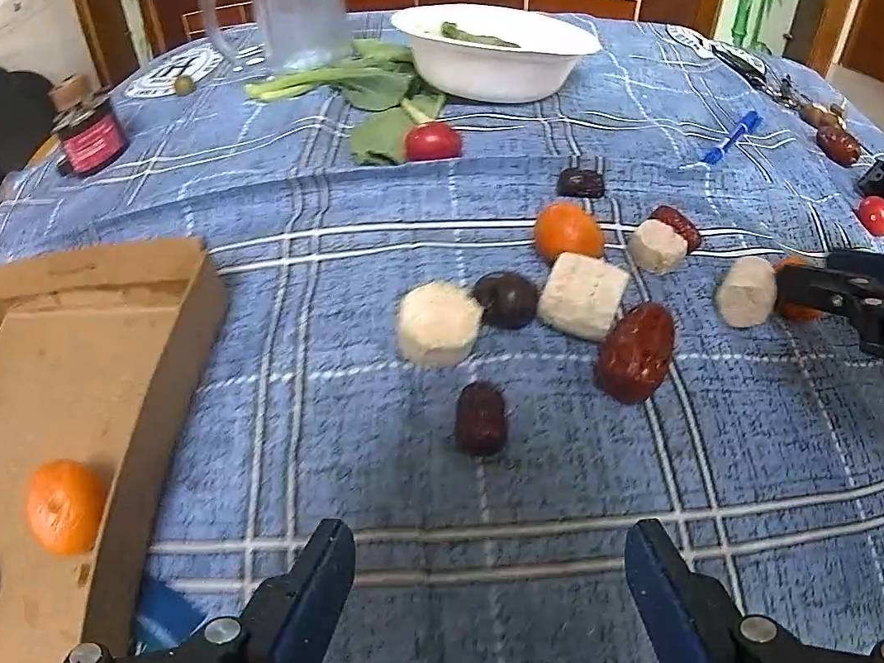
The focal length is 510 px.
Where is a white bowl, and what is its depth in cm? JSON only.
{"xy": [463, 69], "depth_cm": 28.9}
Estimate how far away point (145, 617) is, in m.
0.140
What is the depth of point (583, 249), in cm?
21.2
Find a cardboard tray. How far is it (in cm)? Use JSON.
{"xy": [78, 353], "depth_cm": 19.8}
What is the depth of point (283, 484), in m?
0.172
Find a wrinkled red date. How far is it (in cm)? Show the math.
Location: (633, 364)
Edges: (609, 334), (668, 371)
Apparent size = sqrt((668 - 609)^2 + (371 - 334)^2) = 70 px
Actual size: about 2.7 cm
Depth = focal length * actual size / apparent size = 510 * 2.7 / 70 = 19.7 cm
